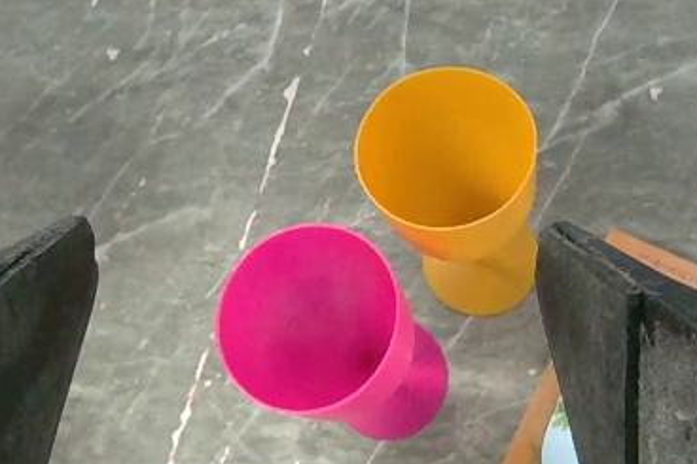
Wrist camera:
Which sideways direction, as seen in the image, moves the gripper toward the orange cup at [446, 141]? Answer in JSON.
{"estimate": "right"}
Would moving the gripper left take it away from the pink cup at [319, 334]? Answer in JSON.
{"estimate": false}
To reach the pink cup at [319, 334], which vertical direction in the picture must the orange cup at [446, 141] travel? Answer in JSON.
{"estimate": "down"}
